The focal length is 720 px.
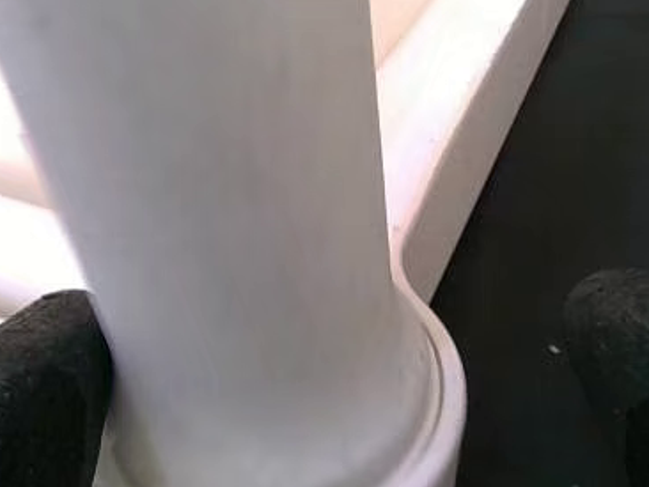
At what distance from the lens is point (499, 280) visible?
0.170 metres

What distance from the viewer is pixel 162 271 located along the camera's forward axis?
0.231ft

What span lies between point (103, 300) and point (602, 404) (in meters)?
0.060

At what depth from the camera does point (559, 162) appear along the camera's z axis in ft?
0.666

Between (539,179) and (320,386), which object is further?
(539,179)

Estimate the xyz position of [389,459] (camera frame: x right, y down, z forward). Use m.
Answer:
(0.008, 0.026, 0.089)

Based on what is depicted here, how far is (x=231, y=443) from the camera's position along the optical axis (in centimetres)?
8.3

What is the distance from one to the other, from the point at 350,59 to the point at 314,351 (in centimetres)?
3.1

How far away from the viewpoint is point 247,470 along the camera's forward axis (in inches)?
3.31

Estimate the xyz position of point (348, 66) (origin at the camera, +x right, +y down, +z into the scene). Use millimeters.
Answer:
(2, -17, 69)

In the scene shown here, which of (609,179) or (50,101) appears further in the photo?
(609,179)

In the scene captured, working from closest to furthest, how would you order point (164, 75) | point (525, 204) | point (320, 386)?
1. point (164, 75)
2. point (320, 386)
3. point (525, 204)

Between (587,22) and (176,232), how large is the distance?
0.233 meters

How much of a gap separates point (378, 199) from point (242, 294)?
2.0 cm

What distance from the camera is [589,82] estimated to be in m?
0.231

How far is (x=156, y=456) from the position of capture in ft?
0.285

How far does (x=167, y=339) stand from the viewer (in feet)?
0.250

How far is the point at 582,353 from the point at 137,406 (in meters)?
0.055

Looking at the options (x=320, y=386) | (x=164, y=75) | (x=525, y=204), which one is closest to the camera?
(x=164, y=75)

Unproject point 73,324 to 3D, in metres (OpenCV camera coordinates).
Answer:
(-0.028, 0.009, 0.079)

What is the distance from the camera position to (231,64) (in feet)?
0.197

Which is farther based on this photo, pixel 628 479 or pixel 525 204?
pixel 525 204
